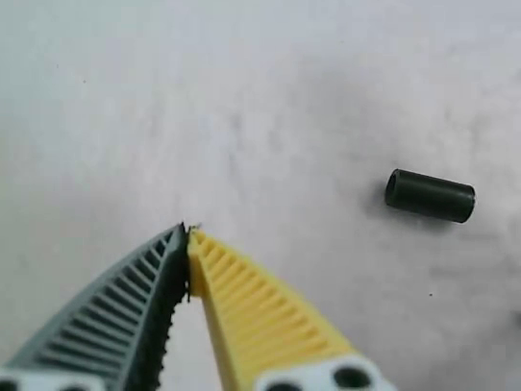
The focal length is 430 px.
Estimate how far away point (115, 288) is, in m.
0.10
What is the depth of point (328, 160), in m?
0.24
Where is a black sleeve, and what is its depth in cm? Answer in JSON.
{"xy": [429, 195], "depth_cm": 20.3}
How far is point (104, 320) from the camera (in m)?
0.10
